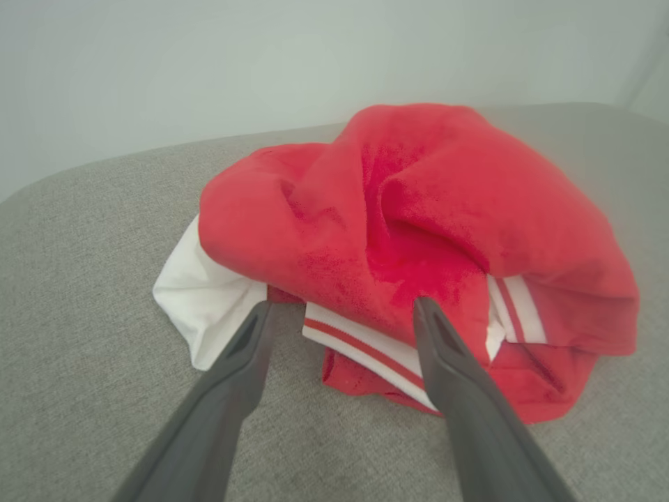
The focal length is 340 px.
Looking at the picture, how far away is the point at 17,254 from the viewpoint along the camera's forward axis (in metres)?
0.18

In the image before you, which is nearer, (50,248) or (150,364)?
(150,364)

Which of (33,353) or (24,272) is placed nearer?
(33,353)

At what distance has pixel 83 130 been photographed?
16.42 inches

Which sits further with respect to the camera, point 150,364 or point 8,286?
point 8,286

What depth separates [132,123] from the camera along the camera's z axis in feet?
1.45

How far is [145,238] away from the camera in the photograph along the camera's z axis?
7.03 inches

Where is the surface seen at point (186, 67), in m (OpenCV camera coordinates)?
(-0.182, -0.224, 0.436)

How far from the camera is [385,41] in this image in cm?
54.6

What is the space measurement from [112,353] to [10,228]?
138 millimetres

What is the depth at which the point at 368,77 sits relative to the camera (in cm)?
57.1

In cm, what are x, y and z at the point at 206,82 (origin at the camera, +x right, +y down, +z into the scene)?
(-16.6, -21.7, 45.9)

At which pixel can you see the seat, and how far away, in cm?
(69, 279), 16.4 cm

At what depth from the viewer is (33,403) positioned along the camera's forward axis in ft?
0.41

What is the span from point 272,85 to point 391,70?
0.20 metres

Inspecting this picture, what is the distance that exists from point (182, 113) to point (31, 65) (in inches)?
6.23

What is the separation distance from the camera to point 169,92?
0.44 metres

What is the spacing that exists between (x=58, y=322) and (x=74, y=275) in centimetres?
2.7
